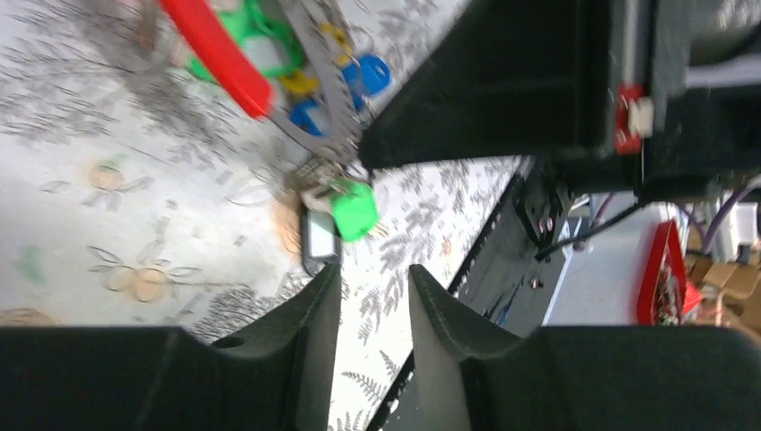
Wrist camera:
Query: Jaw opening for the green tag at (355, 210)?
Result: 2.0 cm
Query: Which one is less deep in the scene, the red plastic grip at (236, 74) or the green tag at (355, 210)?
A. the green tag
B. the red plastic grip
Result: B.
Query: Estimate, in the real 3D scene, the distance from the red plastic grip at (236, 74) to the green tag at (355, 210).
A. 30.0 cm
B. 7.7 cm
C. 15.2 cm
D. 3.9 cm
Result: B.
